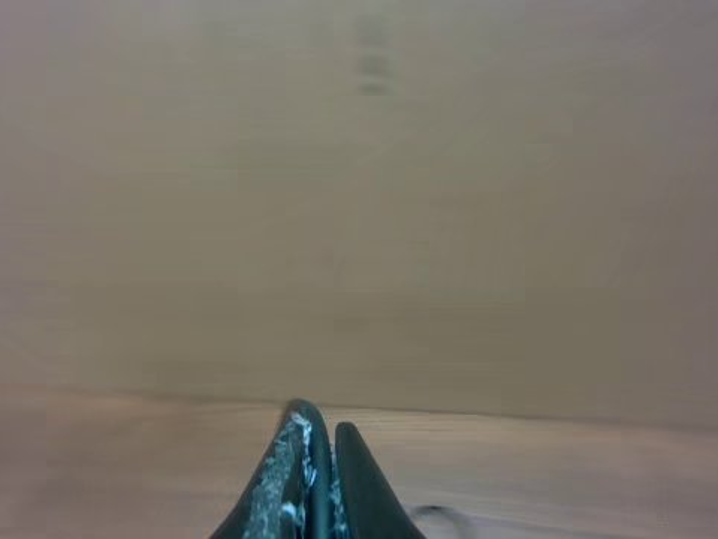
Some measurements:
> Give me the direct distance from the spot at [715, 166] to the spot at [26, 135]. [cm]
The spot at [26, 135] lies at a distance from the spot at [715, 166] of about 78.8 cm.
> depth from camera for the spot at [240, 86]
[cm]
The z-distance from the camera to the spot at [240, 86] is 51.7 cm.
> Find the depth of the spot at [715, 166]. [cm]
The spot at [715, 166] appears at a camera distance of 51.2 cm.
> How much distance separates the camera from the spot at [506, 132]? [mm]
The estimated depth of the spot at [506, 132] from the camera is 516 mm.
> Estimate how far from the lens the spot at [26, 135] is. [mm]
Along the camera's viewing axis, the spot at [26, 135] is 582 mm out.
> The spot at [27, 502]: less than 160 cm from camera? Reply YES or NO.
YES
